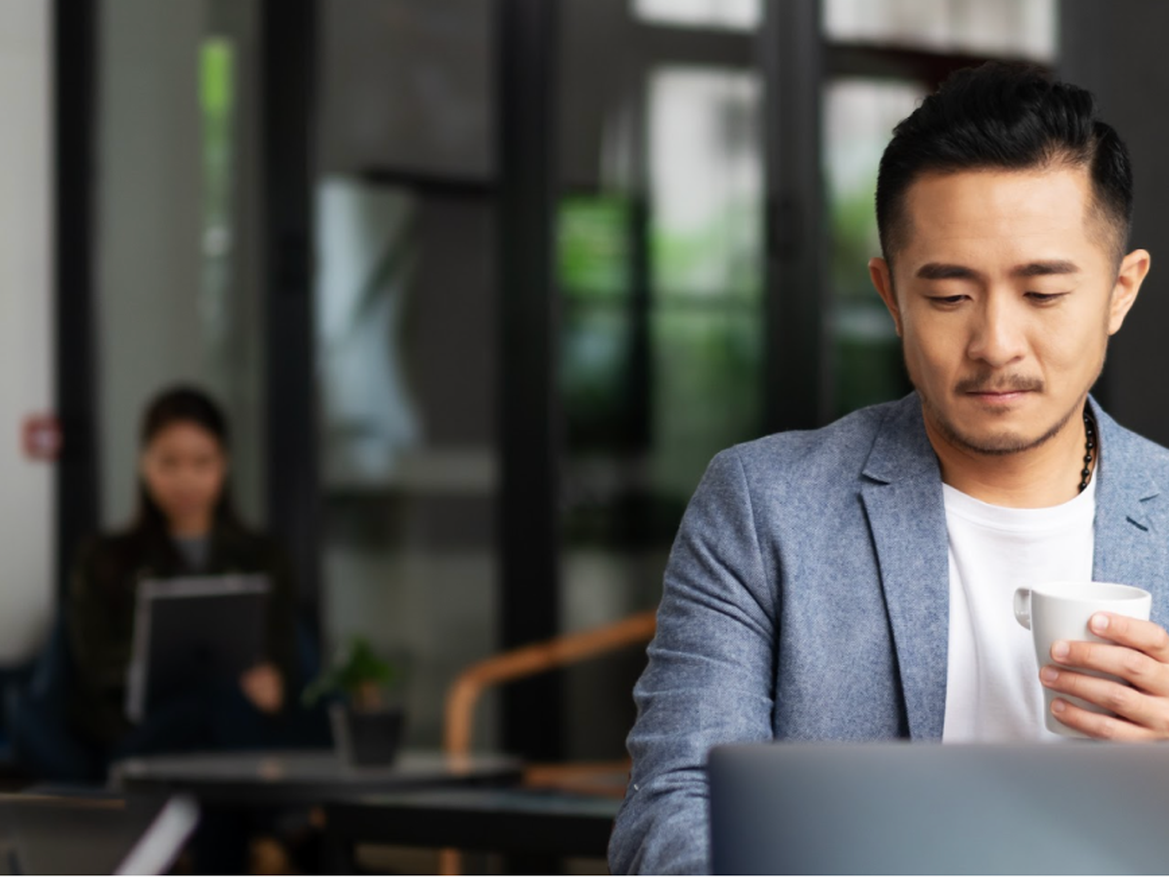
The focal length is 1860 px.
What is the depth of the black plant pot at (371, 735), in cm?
395.1
